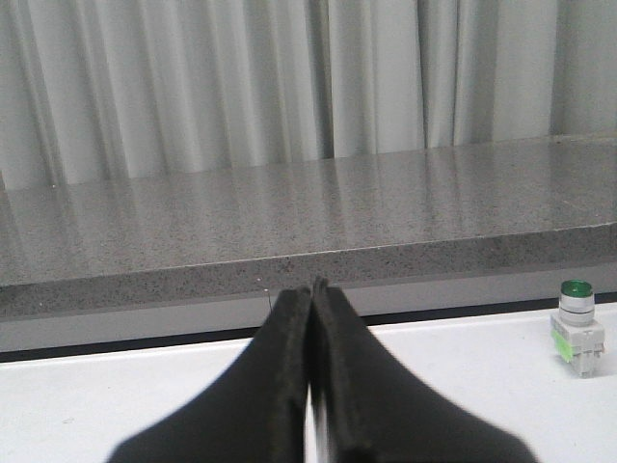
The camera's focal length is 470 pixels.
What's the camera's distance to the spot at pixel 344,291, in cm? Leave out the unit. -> 52.7
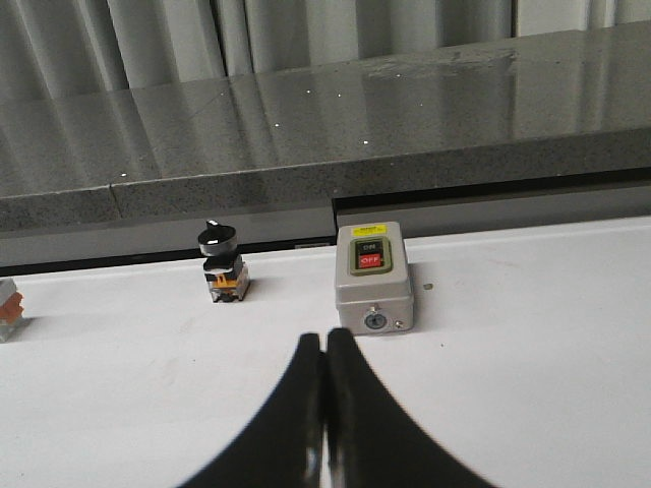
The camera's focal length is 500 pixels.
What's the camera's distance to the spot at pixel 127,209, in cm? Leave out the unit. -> 51.8
